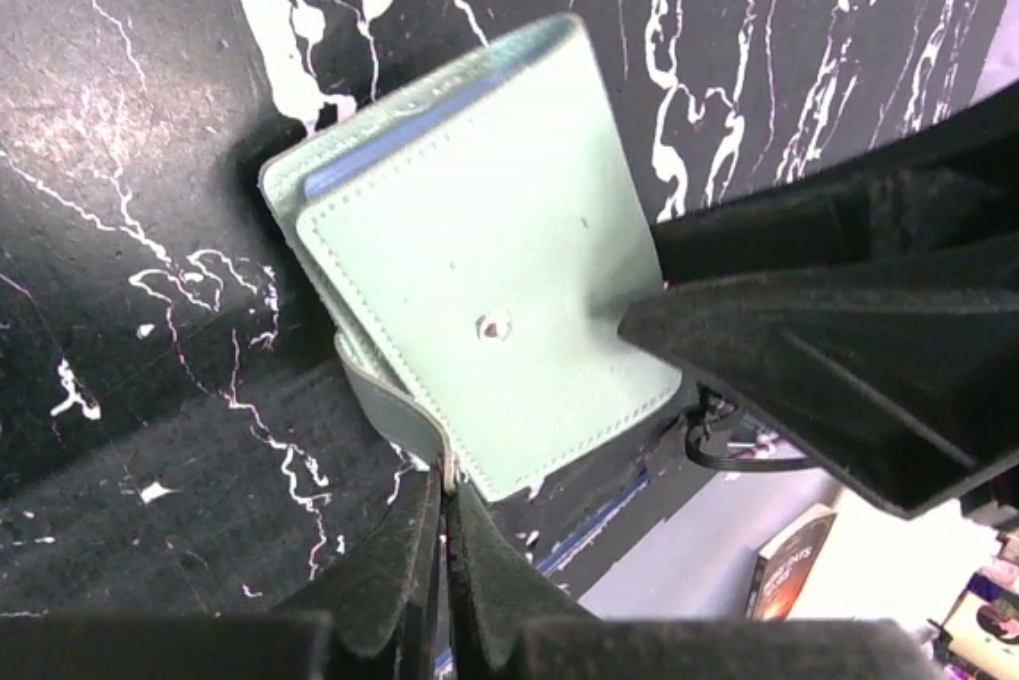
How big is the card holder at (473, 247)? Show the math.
Real size ≈ 10.5 cm
Edge pixels: (412, 86), (580, 453)
Apparent size = √((580 - 412)² + (453 - 86)²) = 404 px
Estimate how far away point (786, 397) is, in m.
0.165
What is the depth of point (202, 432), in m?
0.172
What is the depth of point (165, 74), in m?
0.131
